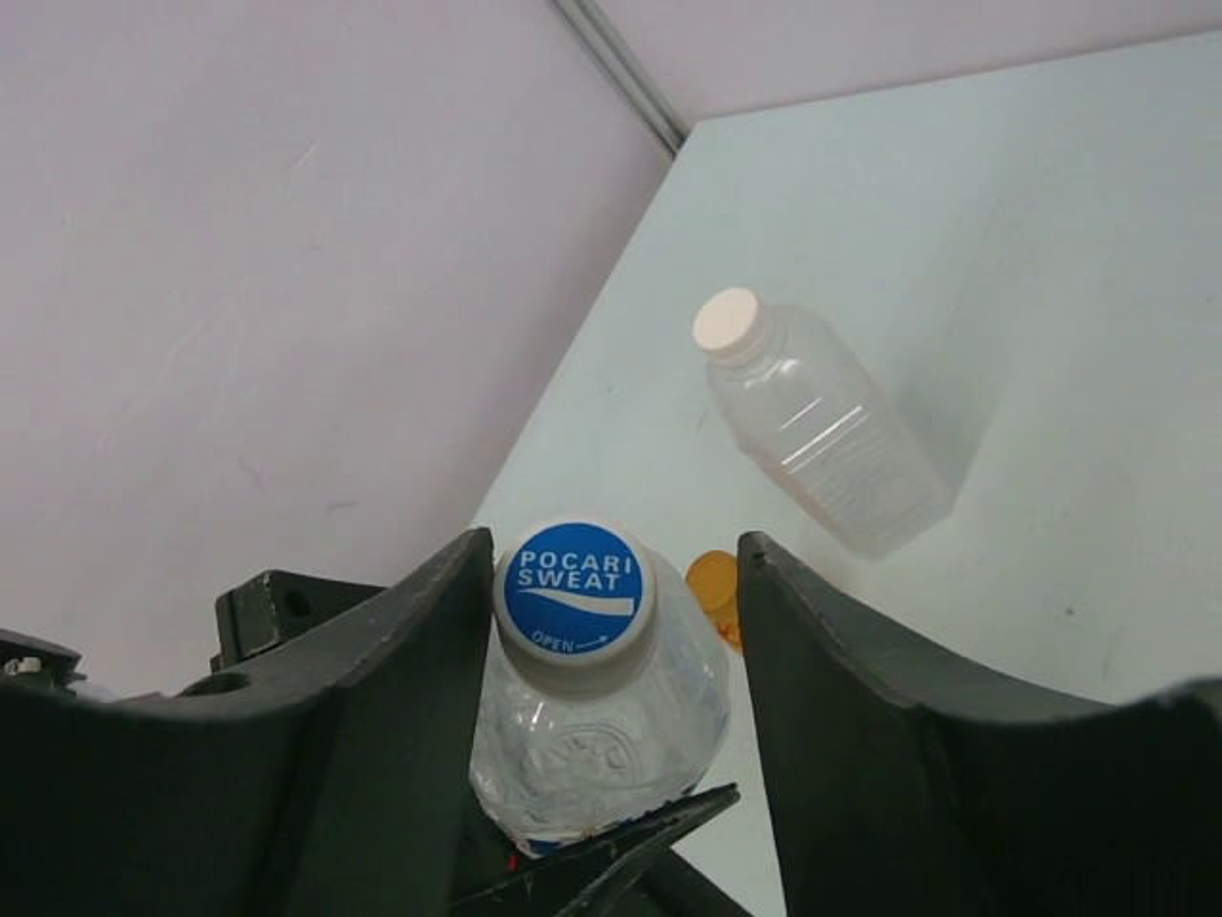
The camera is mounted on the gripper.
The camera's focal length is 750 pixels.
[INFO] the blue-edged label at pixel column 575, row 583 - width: 2.5 cm.
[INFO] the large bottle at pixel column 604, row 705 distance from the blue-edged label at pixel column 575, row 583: 3.3 cm.
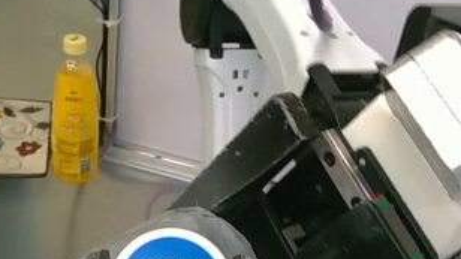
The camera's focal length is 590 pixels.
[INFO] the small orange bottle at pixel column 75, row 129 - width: 6.2 cm.
